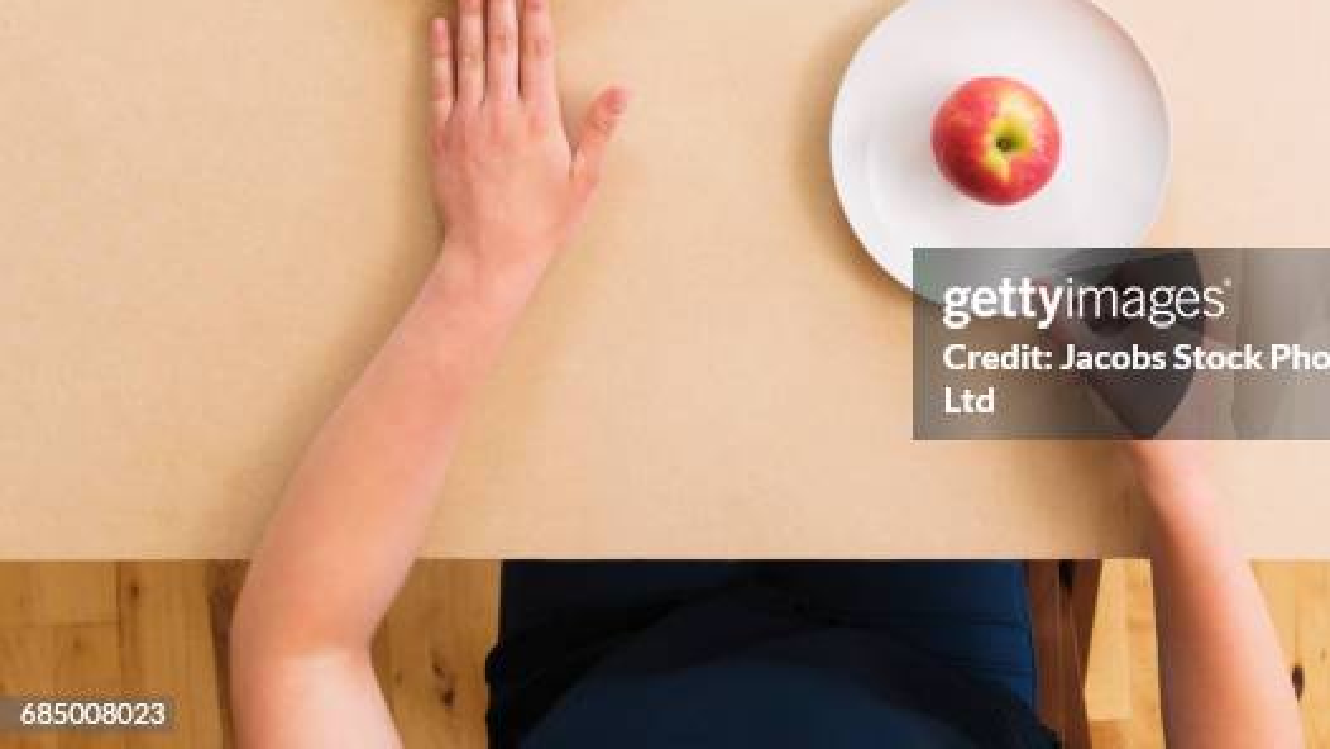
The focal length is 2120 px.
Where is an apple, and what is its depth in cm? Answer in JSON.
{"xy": [997, 140], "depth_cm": 116.6}
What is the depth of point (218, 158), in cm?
120.2
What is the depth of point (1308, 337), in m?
1.208
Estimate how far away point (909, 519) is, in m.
1.207
